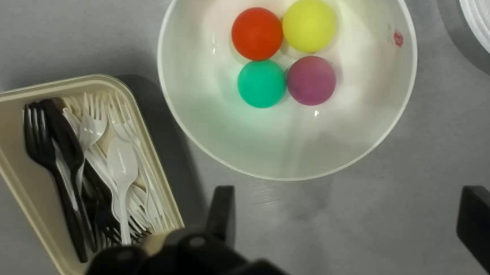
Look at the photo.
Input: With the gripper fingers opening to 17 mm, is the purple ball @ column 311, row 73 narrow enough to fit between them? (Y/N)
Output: N
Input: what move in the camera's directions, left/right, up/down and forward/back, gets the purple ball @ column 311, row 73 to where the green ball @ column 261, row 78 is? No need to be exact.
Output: Left: 39 mm, down: 3 mm and forward: 4 mm
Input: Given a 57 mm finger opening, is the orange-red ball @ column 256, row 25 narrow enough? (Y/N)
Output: Y
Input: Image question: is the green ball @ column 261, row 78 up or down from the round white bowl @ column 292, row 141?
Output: Up
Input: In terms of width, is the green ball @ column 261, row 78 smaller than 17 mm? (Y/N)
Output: N
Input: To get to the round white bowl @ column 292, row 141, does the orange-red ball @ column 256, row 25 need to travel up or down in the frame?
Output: Down
